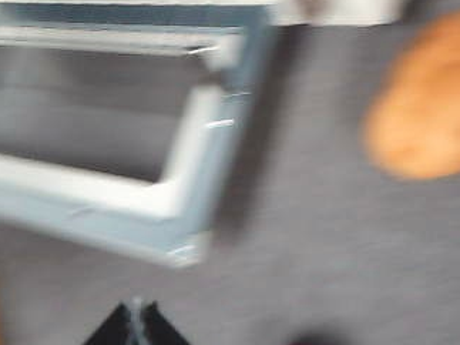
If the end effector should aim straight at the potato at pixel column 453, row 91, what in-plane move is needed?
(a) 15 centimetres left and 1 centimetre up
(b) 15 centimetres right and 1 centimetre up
(b)
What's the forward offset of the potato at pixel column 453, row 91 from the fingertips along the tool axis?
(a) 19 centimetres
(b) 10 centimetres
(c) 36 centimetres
(a)
